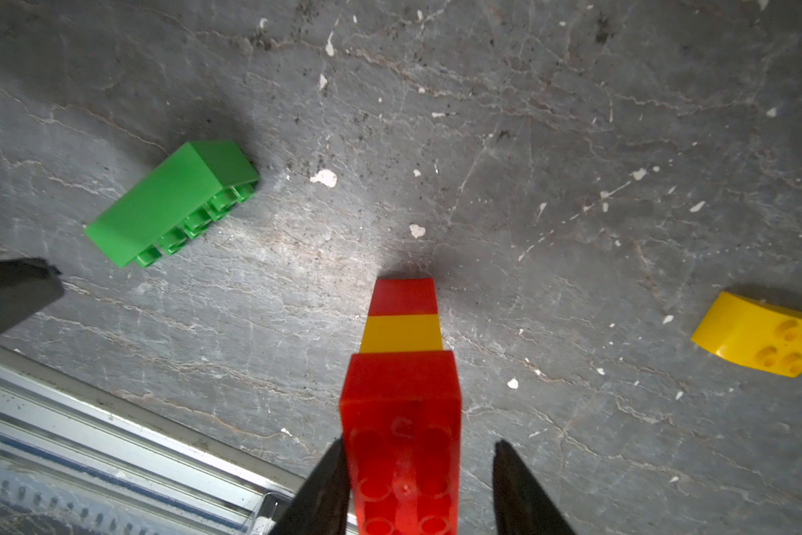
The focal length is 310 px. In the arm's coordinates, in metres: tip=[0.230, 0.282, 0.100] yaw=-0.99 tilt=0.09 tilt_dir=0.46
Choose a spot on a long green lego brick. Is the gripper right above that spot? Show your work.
Long green lego brick: at (188, 193)
Going straight down, the gripper lands at: (428, 455)
Gap right in the image ≈ -0.097 m
Gap up in the image ≈ 0.066 m
Image right, in the arm's axes = (cos(yaw), sin(yaw)) = (cos(-0.99), sin(-0.99)) = (0.549, -0.836)
Image up, in the arm's axes = (-sin(yaw), cos(yaw)) = (0.836, 0.549)
Move = gap right * image right + gap up * image up = -0.097 * (0.549, -0.836) + 0.066 * (0.836, 0.549) = (0.002, 0.117) m
New position = tip + move = (0.230, 0.282) + (0.002, 0.117) = (0.232, 0.399) m
Distance to move = sqrt(0.002^2 + 0.117^2) = 0.117 m
Lined up (within 0.02 m)? 0.117 >= 0.02, so no
